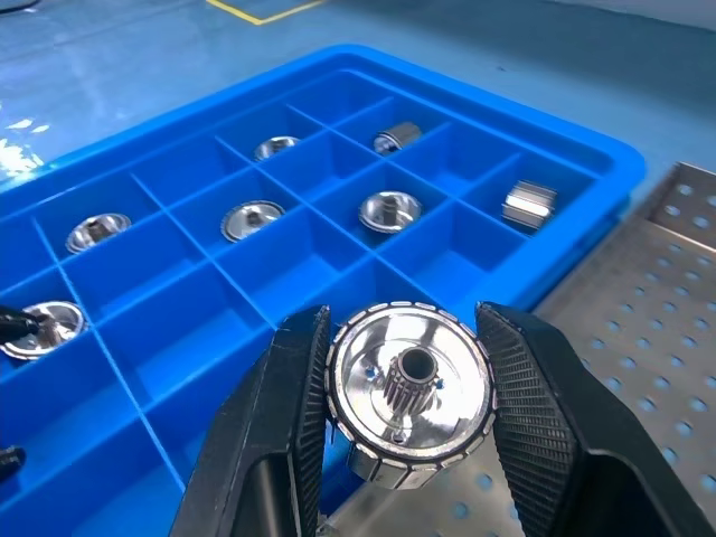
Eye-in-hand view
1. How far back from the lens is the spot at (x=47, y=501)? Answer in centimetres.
Estimated at 14.9 cm.
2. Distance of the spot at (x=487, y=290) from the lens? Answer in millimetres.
Looks like 166 mm.
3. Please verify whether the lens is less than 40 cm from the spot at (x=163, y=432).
yes
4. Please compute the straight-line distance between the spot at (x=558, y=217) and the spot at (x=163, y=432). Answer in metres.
About 0.186 m, straight-line.
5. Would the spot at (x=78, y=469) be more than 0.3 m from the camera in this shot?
no
